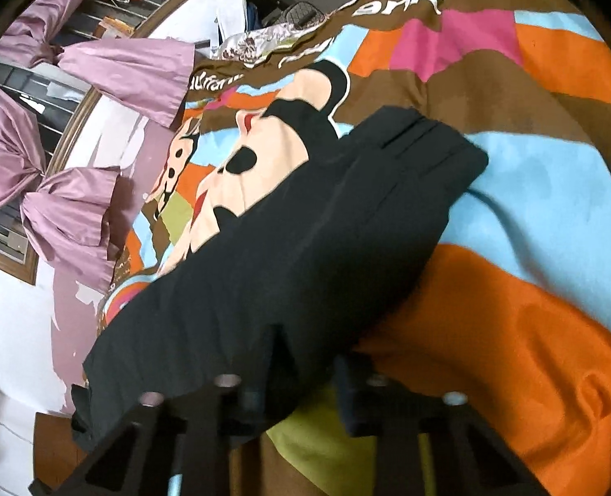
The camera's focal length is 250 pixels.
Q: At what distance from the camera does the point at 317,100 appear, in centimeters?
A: Roughly 23.3 centimeters from the viewpoint.
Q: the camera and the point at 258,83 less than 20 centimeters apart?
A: No
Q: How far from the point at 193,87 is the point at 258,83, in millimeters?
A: ~455 millimeters
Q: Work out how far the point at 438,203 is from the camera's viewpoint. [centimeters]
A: It's 12.3 centimeters away.
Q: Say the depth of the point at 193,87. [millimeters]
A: The camera is 714 millimeters from the point at 193,87.
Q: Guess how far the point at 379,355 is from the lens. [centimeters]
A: The camera is 12.3 centimeters from the point at 379,355.
